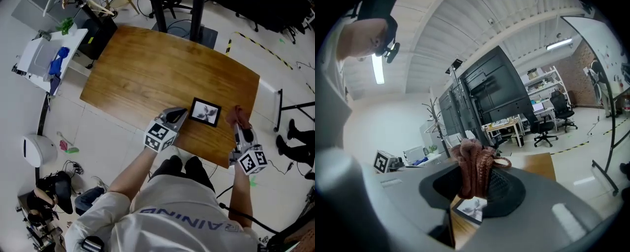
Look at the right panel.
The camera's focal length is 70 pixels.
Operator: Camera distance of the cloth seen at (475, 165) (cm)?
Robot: roughly 8.4 cm
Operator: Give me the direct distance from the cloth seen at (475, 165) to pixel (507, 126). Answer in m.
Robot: roughly 2.114 m
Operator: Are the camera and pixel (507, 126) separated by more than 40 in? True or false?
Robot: true
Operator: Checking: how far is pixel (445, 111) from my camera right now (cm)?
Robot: roughly 111.1 cm
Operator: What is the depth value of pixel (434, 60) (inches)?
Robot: roughly 54.1 in
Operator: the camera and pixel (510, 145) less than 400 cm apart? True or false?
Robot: true
